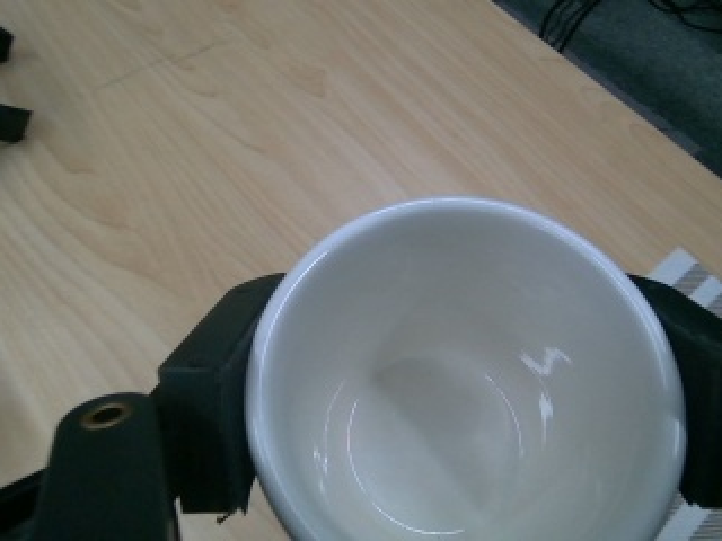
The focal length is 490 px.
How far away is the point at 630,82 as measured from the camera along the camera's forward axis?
1.251 meters

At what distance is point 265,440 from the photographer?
72mm

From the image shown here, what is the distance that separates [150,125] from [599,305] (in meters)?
0.345

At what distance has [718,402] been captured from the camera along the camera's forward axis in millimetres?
63

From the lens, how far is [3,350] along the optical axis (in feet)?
0.908

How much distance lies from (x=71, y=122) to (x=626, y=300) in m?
0.380

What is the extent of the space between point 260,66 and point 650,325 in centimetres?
36.4

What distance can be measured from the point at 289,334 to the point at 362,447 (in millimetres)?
29

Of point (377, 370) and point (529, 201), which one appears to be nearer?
point (377, 370)

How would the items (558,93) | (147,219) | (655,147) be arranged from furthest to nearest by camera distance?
(558,93)
(655,147)
(147,219)

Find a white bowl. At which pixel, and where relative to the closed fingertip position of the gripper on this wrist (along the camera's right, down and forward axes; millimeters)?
(468, 384), offset (3, 16, -16)

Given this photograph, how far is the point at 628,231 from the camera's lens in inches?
12.08

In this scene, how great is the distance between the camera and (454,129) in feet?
1.136

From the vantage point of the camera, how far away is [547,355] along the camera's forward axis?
0.089 meters

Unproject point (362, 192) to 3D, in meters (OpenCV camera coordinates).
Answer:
(0.001, -0.051, 0.322)

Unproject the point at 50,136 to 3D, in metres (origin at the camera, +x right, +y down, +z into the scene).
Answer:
(-0.207, -0.090, 0.345)

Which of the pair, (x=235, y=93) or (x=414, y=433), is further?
(x=235, y=93)

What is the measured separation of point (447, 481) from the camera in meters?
0.090
